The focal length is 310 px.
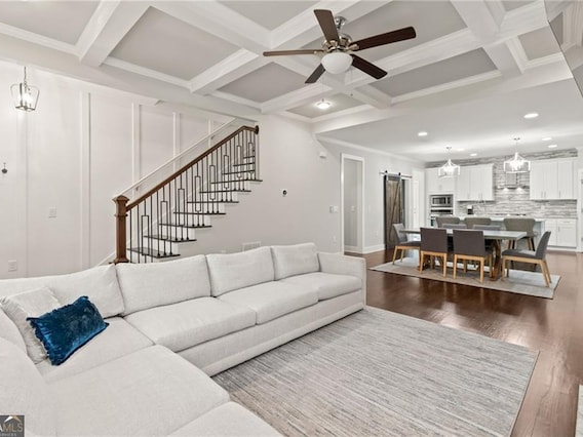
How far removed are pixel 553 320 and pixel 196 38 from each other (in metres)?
4.95

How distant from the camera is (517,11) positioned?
2.86 m

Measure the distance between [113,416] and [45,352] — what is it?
80 cm

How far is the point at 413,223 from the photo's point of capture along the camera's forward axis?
33.7 ft

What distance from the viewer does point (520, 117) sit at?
18.1ft

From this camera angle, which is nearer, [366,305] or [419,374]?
[419,374]

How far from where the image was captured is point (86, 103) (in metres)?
4.03

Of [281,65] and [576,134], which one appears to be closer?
[281,65]

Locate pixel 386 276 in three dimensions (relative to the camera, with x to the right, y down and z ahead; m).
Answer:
(1.68, 1.03, 5.53)

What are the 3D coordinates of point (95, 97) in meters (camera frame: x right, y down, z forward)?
(-2.61, -1.61, 4.11)

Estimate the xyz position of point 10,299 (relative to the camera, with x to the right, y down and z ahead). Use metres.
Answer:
(-1.62, 0.47, 1.77)

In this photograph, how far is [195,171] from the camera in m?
5.24

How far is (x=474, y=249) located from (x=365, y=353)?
3389 mm

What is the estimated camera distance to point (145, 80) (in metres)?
4.18

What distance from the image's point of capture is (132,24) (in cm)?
288

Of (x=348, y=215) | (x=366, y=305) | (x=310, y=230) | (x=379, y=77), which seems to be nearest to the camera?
(x=379, y=77)

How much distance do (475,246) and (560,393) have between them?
319 centimetres

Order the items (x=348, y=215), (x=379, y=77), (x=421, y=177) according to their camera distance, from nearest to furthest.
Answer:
(x=379, y=77), (x=348, y=215), (x=421, y=177)

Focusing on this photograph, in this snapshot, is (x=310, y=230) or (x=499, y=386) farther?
(x=310, y=230)

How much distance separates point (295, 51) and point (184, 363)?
251 cm

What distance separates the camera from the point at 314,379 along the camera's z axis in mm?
2229

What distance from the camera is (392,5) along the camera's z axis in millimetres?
2794

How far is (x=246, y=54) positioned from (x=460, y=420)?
3866mm
